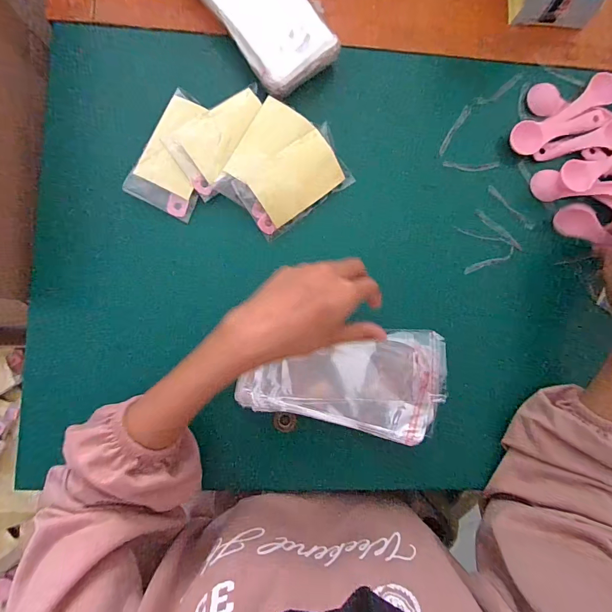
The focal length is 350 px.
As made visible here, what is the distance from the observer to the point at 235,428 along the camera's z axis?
0.356m

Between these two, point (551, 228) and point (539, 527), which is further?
point (551, 228)

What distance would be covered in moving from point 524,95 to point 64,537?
23.86 inches

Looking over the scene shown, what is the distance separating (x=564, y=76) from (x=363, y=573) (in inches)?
21.74

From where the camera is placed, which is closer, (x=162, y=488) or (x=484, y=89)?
(x=162, y=488)

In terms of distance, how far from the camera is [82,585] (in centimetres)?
21.7

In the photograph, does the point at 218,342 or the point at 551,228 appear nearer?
the point at 218,342

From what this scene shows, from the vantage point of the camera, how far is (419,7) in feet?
1.331

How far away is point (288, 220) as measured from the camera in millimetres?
370

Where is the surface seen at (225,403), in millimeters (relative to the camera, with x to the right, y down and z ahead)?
(-80, 96, 346)

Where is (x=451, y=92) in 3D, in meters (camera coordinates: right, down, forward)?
(0.162, -0.238, 0.393)

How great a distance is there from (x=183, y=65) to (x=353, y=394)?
0.393 m

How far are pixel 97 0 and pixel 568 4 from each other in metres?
0.512

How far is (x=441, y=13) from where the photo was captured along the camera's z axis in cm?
40.6

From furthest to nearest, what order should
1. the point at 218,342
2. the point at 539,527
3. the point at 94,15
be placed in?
the point at 94,15 > the point at 539,527 > the point at 218,342

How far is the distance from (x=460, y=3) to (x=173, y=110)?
13.74 inches

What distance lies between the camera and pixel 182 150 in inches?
13.84

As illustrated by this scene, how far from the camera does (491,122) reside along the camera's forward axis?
400 mm

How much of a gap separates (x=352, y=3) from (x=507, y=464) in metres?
0.531

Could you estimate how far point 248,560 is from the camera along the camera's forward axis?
0.271 meters

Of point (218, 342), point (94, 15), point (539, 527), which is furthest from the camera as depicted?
point (94, 15)

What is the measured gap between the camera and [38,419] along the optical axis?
35.2 centimetres

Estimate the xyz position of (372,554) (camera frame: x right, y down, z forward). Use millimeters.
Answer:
(56, 209, 296)
